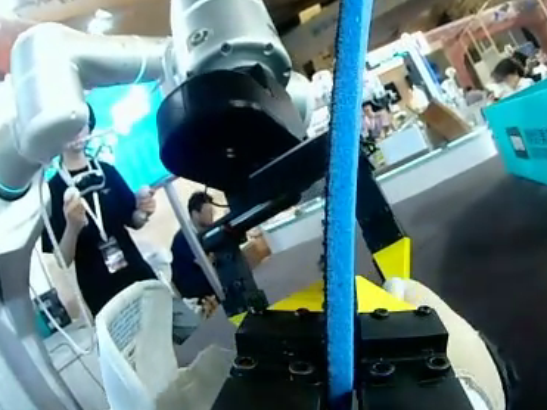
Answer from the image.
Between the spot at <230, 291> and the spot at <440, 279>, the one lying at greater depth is the spot at <440, 279>.
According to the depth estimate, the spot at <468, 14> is 456 cm from the camera.
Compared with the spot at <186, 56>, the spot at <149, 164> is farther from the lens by 127 cm.
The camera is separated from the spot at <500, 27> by 417 cm.
